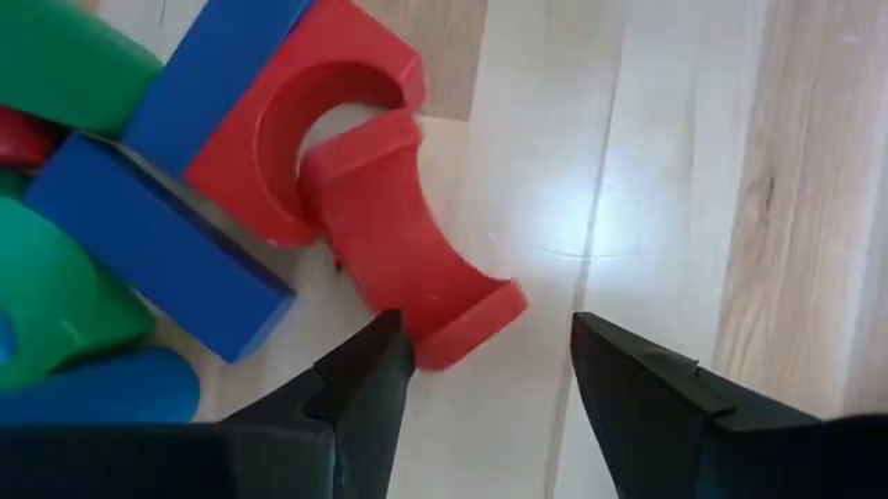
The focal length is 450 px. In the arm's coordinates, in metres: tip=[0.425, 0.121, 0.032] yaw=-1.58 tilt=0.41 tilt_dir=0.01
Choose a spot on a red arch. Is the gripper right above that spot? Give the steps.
Red arch: pixel (300, 125)
Spot straight below the gripper: (494, 329)
Error right in the picture ≈ -0.055 m
Error up in the picture ≈ 0.057 m
Picture right, in the arm's axes = (cos(yaw), sin(yaw)) = (cos(-1.58), sin(-1.58)) = (-0.009, -1.000)
Picture up, in the arm's axes = (-sin(yaw), cos(yaw)) = (1.000, -0.009)
Move = error right × picture right + error up × picture up = -0.055 × (-0.009, -1.000) + 0.057 × (1.000, -0.009) = (0.057, 0.054) m
Goal = tip + move = (0.425, 0.121) + (0.057, 0.054) = (0.482, 0.175) m
Distance to move = √(0.057² + 0.054²) = 0.079 m
Lined up (within 0.02 m)? 0.079 ≥ 0.02, so no
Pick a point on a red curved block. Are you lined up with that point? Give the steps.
Red curved block: pixel (410, 257)
Spot straight below the gripper: (494, 329)
Error right in the picture ≈ -0.021 m
Error up in the picture ≈ 0.018 m
Picture right, in the arm's axes = (cos(yaw), sin(yaw)) = (cos(-1.58), sin(-1.58)) = (-0.009, -1.000)
Picture up, in the arm's axes = (-sin(yaw), cos(yaw)) = (1.000, -0.009)
Move = error right × picture right + error up × picture up = -0.021 × (-0.009, -1.000) + 0.018 × (1.000, -0.009) = (0.018, 0.021) m
Goal = tip + move = (0.425, 0.121) + (0.018, 0.021) = (0.443, 0.142) m
Distance to move = √(0.018² + 0.021²) = 0.028 m
Lined up (within 0.02 m)? 0.028 ≥ 0.02, so no
